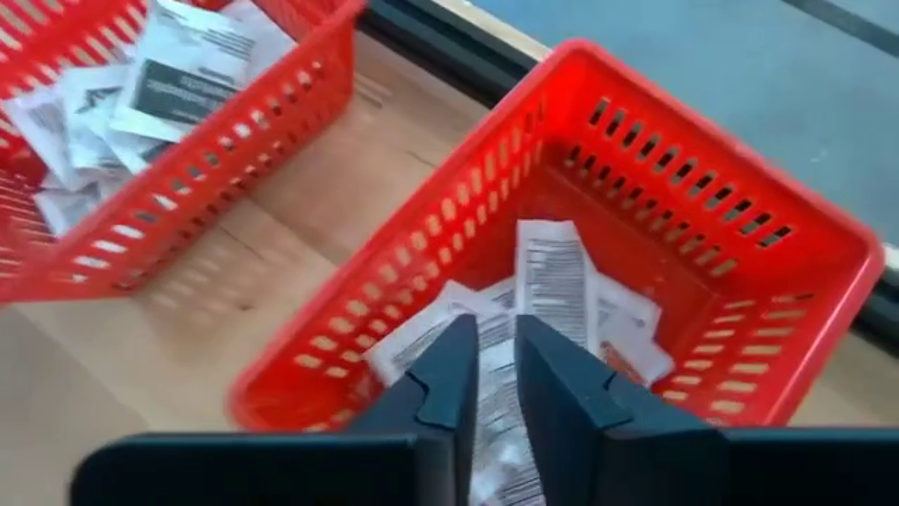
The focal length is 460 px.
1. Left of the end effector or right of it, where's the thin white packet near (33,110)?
I'm going with left.
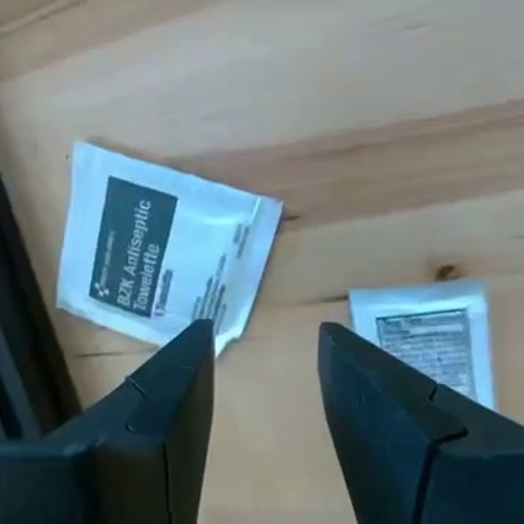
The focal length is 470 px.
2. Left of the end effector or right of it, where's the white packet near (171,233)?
I'm going with left.
